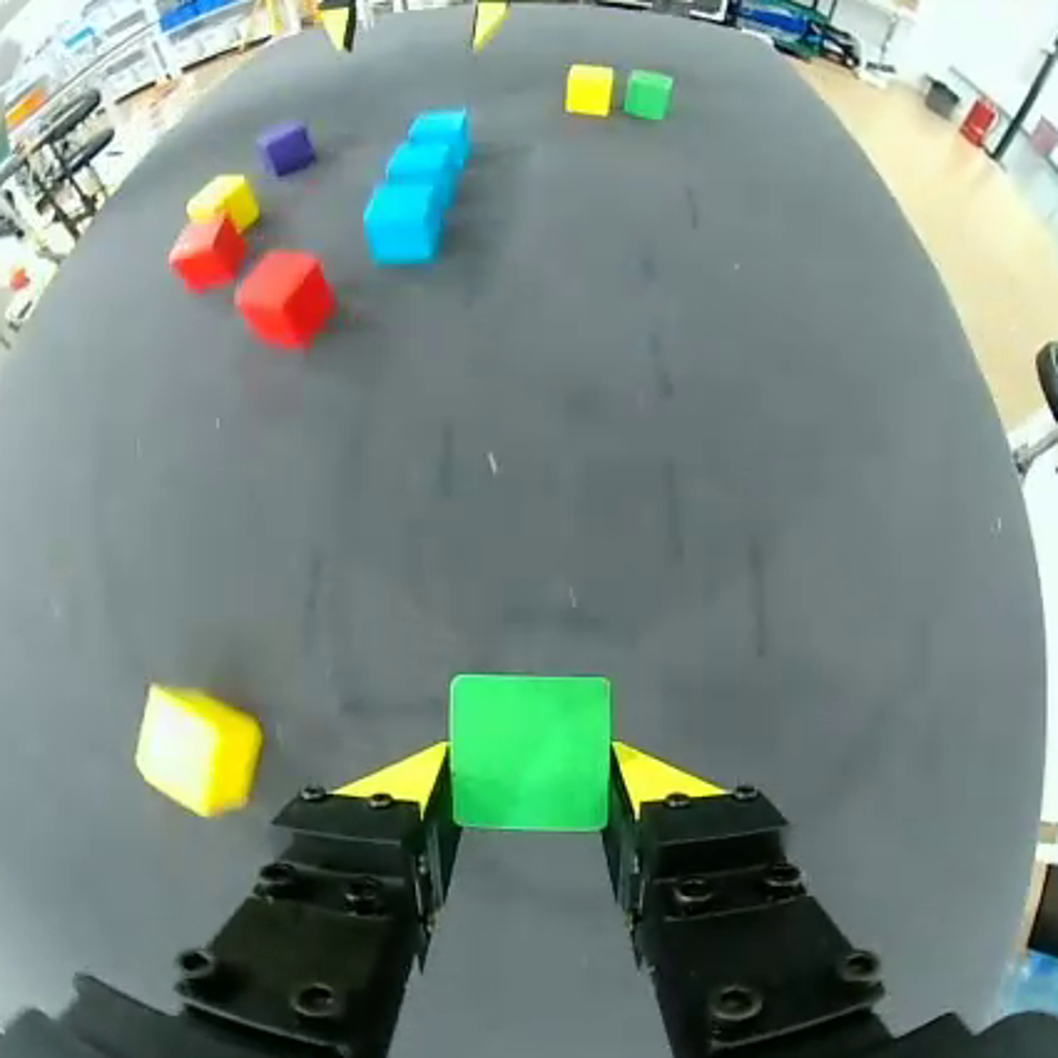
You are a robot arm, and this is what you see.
Which side of the image would the green cube at column 529, row 738 move toward on its way to the red cube at column 287, row 302, the left or the right? -> left
If the yellow cube at column 197, row 750 stays put, which way does the green cube at column 529, row 738 go to reach it, right or left? -> left
Considering only width, is the green cube at column 529, row 738 too wide to pass between fingers opened to 0.04 m? -> no
Would you say the yellow cube at column 197, row 750 is farther from the viewer than the green cube at column 529, row 738, or closer to the viewer? -> farther
To get the yellow cube at column 197, row 750 to the red cube at column 287, row 302, which way does it have to go in the frame: down or up? -> up
To land on the green cube at column 529, row 738, should the red cube at column 287, row 302 move up or down on screen? -> down
